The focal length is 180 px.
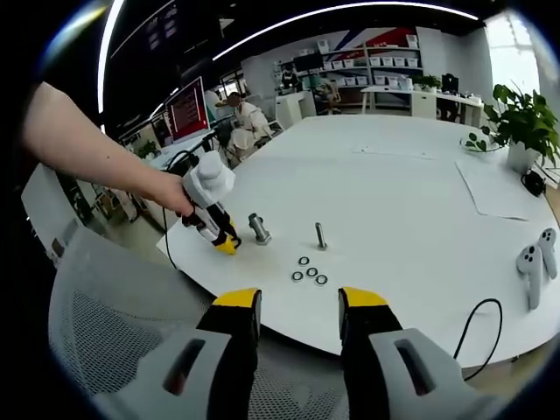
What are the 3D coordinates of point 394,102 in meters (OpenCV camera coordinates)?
(2.777, -2.919, 3.940)

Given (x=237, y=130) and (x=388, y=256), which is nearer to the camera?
(x=388, y=256)

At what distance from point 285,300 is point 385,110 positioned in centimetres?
517.0

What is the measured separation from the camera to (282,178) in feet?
1.863

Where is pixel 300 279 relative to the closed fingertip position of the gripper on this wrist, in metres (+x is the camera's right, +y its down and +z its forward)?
(0.000, 0.060, 0.159)

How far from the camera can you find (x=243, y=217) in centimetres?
45.7

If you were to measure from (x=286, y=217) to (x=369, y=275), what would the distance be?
22.3 cm

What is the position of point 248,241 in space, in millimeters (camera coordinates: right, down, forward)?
(-97, 72, 385)

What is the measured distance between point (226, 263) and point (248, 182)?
324mm

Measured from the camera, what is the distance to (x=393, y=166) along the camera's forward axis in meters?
0.476

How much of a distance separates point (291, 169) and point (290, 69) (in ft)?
16.888

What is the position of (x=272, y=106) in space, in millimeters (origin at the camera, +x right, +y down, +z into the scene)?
(-338, -1657, 2662)

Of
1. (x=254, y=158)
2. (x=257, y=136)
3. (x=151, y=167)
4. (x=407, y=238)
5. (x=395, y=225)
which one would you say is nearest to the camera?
(x=151, y=167)

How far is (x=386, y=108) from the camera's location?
13.684ft

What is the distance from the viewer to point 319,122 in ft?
3.332

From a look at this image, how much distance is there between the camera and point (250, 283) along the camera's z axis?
0.986 ft

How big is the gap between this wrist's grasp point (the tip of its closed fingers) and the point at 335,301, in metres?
0.150

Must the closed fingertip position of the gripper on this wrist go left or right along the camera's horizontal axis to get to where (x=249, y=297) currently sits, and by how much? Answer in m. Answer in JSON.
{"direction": "left", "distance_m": 0.036}

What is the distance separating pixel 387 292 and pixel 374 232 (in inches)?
4.87

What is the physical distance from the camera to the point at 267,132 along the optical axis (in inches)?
95.39

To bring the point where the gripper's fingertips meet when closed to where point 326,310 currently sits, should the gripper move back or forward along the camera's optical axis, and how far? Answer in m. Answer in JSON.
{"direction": "forward", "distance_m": 0.108}

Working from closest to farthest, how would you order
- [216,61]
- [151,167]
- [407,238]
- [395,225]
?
[151,167], [407,238], [395,225], [216,61]

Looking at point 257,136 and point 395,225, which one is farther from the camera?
point 257,136

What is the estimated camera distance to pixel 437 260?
234 mm

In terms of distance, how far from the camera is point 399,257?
10.46 inches

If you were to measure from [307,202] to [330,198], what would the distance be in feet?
0.181

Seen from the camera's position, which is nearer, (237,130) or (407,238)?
(407,238)
